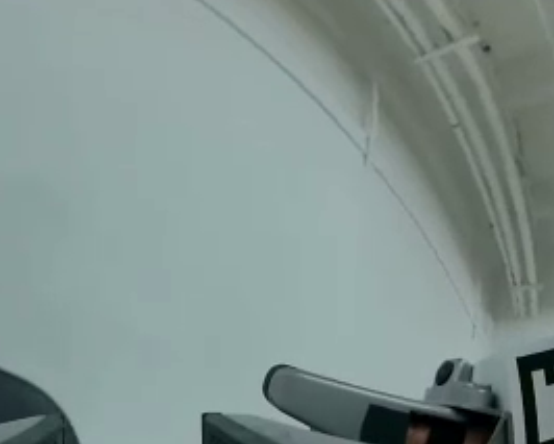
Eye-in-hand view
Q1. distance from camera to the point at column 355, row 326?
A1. 137.4 centimeters

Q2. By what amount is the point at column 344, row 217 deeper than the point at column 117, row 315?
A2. 78.7 centimeters

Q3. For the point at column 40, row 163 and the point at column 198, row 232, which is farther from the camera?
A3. the point at column 198, row 232

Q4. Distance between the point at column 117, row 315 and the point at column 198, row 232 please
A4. 32.5 centimeters

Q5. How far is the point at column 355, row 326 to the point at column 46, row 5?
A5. 159.3 centimeters

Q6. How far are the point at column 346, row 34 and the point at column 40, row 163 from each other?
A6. 201.7 centimeters

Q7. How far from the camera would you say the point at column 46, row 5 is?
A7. 64.9 centimeters

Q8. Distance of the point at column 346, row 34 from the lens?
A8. 199.7 centimeters

